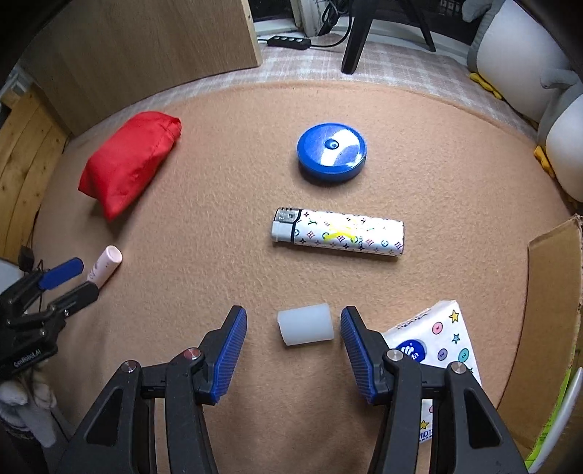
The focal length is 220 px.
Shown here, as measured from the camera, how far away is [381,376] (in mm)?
66

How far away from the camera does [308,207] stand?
0.150 metres

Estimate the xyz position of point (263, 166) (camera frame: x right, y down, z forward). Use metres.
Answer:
(-0.022, -0.067, 0.165)

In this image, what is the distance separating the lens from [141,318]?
154 millimetres

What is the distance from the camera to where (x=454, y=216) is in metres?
0.130

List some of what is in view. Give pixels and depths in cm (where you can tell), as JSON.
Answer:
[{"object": "chair leg", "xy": [359, 40]}, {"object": "tissue pack", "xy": [437, 350], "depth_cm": 8.9}, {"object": "pink bottle", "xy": [105, 264], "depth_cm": 15.6}, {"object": "patterned white lighter", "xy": [339, 233], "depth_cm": 13.1}, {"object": "blue round tin", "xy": [331, 150], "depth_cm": 14.3}, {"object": "small white cylinder", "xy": [305, 324], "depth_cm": 12.0}]

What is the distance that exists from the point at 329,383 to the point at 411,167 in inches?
6.34

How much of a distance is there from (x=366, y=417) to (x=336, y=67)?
1.077ft

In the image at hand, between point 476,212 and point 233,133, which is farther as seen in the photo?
point 233,133

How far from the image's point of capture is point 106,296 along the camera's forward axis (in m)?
0.167

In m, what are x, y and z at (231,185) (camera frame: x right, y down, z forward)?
(-0.048, -0.052, 0.166)

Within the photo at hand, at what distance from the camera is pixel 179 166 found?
0.601 ft

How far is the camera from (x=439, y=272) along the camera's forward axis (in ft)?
0.408

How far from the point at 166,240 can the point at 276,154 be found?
113mm

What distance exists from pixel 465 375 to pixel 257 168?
18.1cm

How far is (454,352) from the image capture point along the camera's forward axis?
0.283 feet

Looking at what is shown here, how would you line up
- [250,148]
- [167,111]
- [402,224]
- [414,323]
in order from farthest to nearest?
1. [167,111]
2. [250,148]
3. [402,224]
4. [414,323]

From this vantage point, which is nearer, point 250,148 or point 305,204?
point 305,204
